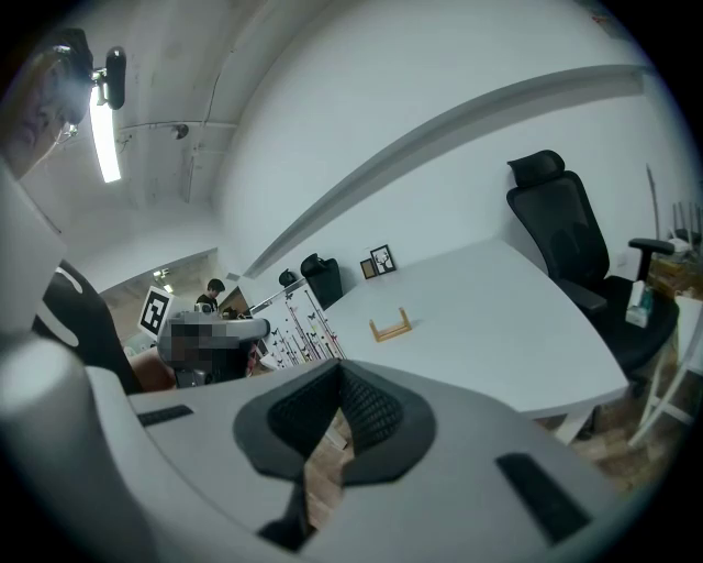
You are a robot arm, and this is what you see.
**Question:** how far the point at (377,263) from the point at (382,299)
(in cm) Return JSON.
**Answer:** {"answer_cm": 55.3}

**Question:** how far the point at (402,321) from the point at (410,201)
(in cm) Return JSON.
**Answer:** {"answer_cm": 82.6}

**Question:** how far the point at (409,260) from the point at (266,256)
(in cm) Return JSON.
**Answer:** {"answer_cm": 175.6}

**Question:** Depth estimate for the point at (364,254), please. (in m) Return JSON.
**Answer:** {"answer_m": 1.283}

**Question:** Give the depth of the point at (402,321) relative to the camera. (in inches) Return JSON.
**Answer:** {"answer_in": 17.4}

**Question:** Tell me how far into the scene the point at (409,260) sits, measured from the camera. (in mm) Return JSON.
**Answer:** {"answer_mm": 1105}

